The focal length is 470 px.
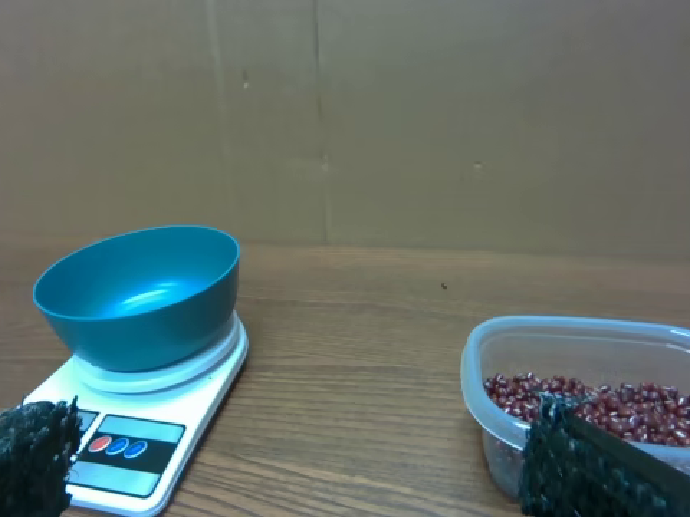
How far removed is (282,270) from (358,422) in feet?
0.904

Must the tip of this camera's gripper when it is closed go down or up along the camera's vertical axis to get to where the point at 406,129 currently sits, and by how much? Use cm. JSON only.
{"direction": "up", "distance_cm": 19.1}

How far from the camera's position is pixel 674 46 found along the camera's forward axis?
0.490m

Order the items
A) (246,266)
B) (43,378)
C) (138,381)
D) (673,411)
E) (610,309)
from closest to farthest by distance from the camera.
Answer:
(673,411)
(138,381)
(43,378)
(610,309)
(246,266)

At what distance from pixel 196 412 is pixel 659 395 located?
311 mm

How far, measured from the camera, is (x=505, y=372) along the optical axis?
34.2 centimetres

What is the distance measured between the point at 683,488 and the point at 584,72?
21.41 inches

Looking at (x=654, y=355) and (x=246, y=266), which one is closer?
(x=654, y=355)

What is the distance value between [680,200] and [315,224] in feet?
1.393

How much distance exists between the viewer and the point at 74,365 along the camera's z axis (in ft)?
1.252

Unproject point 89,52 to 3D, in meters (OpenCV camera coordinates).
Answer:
(-0.353, -0.286, 0.612)

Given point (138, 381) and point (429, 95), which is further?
point (429, 95)

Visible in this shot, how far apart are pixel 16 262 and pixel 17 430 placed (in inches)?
28.43

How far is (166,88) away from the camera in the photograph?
24.07 inches

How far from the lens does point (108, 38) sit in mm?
599

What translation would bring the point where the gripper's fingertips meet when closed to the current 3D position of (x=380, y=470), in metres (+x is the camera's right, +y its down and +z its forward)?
(0.031, 0.106, 0.218)

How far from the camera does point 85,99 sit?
2.107 ft

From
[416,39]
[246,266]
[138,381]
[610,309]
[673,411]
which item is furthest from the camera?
[246,266]

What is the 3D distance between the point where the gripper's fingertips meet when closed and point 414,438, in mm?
265

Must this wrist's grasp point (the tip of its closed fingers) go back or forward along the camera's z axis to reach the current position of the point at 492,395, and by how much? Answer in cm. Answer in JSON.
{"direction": "forward", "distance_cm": 22.8}

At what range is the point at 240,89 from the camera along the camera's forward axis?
593mm

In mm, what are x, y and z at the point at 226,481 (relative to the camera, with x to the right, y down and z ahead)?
(-79, 149, 305)

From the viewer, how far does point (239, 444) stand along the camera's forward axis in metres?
0.332

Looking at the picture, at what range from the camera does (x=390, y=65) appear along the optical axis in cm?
54.8

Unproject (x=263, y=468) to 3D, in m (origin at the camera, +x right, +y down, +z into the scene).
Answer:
(-0.056, 0.144, 0.314)

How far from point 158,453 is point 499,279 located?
0.400 meters

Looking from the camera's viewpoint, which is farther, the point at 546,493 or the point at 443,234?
the point at 443,234
